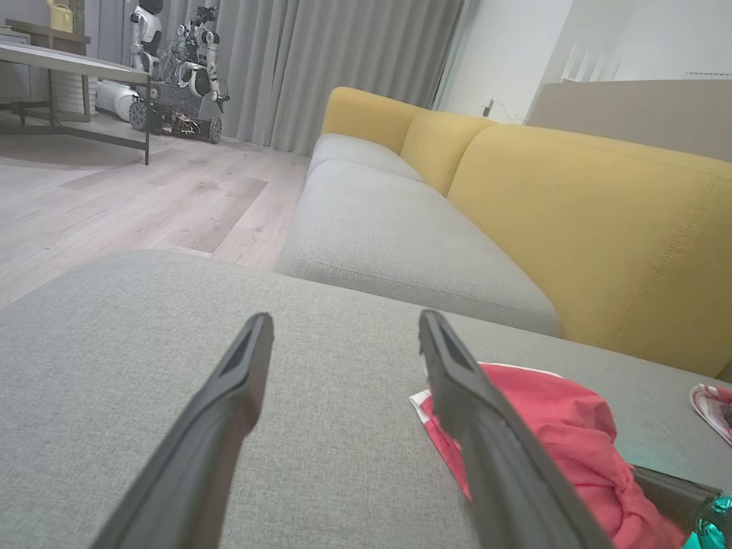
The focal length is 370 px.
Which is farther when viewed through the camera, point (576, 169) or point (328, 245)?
point (576, 169)

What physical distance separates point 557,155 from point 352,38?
2.948 m

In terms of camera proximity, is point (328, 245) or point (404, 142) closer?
point (328, 245)

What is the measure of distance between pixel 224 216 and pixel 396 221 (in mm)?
1035

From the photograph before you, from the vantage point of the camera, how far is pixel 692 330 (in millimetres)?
689

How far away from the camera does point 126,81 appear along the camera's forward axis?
5.664ft

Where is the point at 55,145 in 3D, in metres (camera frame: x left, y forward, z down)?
(1.657, 1.875, -0.695)

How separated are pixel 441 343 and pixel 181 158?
2636 mm

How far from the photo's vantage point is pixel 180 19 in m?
3.074

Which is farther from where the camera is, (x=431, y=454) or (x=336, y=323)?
(x=336, y=323)

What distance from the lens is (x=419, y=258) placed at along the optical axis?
73.1 centimetres

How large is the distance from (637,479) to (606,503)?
7.0cm

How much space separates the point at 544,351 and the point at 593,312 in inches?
13.44

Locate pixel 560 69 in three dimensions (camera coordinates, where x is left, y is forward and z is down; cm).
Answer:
(-87.4, 173.6, -92.4)

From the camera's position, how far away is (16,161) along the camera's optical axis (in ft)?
5.016

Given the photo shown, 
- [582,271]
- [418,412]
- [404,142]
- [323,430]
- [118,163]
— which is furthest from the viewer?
[404,142]

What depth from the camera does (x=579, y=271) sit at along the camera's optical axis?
2.615 feet

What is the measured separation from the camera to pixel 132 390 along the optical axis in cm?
25.1

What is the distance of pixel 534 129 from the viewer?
1270 millimetres

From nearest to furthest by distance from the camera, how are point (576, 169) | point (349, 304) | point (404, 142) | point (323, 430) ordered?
point (323, 430), point (349, 304), point (576, 169), point (404, 142)

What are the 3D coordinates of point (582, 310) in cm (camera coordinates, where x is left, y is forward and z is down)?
(-43.2, 76.0, 7.3)

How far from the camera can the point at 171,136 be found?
2.836 meters

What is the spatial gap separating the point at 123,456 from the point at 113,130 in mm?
3073
